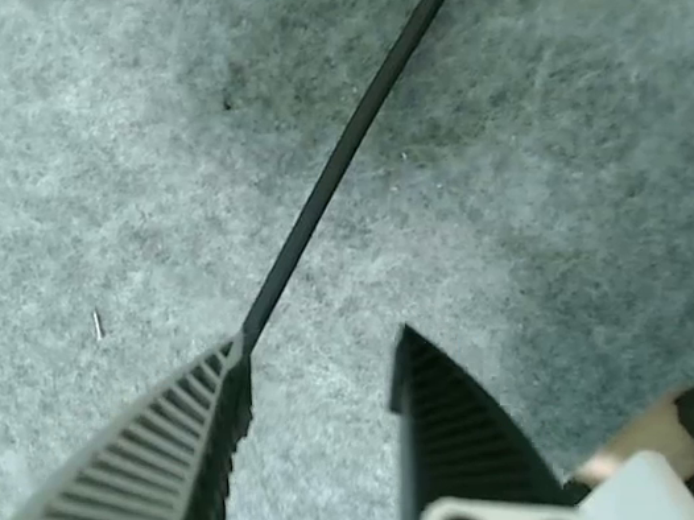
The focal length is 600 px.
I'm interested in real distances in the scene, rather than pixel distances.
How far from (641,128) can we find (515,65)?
35 mm

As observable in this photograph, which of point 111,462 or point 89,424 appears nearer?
point 111,462

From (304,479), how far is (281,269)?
70 millimetres

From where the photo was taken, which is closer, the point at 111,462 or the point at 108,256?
the point at 111,462

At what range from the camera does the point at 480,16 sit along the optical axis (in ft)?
0.457

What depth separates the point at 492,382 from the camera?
0.174 metres

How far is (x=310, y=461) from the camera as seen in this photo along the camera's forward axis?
18.5 cm

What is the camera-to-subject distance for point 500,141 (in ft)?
0.492

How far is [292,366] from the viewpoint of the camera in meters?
0.173

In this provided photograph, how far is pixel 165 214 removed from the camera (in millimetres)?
157

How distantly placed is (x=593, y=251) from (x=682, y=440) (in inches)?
2.19

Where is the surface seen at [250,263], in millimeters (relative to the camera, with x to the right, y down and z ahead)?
(-26, 1, 161)

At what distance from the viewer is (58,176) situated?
0.153 meters

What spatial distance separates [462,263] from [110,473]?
0.105 meters

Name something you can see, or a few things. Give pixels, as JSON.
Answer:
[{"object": "black cord", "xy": [347, 139]}]

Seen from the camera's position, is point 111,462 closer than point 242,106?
Yes

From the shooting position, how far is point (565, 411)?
0.177 metres

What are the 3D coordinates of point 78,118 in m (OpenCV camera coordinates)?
(-0.068, -0.036, 0.148)
